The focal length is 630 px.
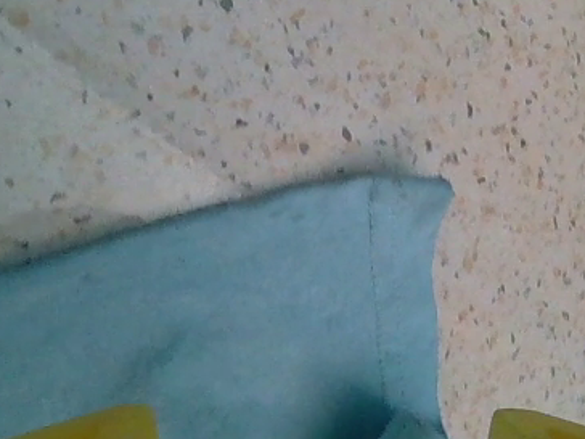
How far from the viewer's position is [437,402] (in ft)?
0.62

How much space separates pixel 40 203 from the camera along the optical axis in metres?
0.13

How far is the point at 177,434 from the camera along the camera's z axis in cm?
14.8

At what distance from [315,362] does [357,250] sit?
32mm

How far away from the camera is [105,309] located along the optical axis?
13.5 cm

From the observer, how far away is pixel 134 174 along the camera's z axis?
134 millimetres

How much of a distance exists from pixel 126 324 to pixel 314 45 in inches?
3.08

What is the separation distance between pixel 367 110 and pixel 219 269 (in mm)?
56

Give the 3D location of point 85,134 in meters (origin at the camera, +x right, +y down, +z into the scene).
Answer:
(-0.042, -0.017, 0.128)

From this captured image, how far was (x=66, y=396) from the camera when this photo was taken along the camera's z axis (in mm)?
134

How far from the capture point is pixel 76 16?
0.405ft

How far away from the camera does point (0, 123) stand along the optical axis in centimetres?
12.0

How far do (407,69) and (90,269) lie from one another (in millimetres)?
95

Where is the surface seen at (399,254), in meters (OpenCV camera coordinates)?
(0.030, 0.010, 0.173)

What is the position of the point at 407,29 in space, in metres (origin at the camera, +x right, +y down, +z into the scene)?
(0.031, -0.050, 0.165)

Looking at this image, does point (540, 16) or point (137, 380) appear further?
point (540, 16)

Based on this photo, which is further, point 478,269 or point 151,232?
point 478,269

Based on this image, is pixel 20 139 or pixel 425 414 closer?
pixel 20 139

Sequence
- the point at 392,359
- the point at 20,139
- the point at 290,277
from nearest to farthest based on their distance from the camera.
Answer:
the point at 20,139 < the point at 290,277 < the point at 392,359

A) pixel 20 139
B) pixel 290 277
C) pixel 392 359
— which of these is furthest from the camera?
pixel 392 359

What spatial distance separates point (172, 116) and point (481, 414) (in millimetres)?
139

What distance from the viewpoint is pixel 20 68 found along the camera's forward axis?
0.394 feet

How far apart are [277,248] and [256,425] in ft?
0.15
